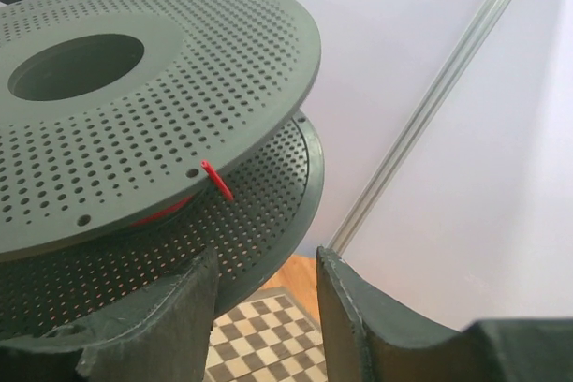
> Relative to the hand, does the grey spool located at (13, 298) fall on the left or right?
From what I can see, left.
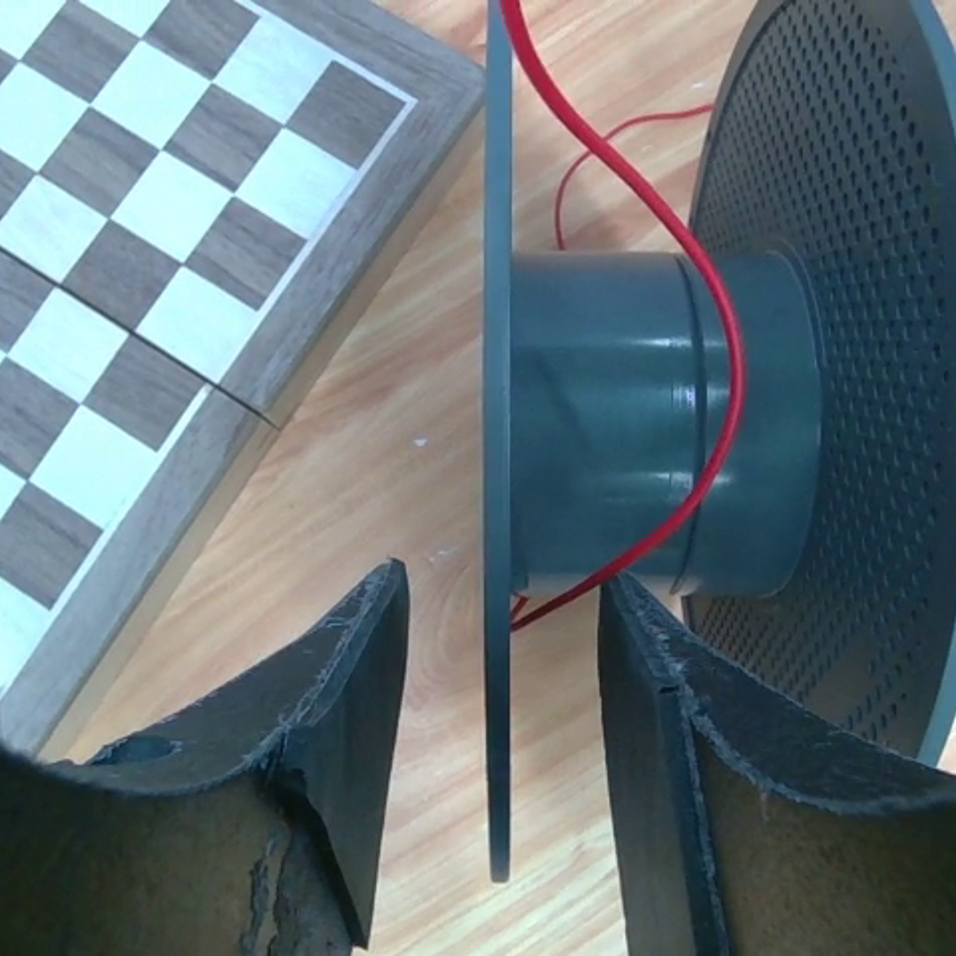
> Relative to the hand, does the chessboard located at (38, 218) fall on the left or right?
From what I can see, left.
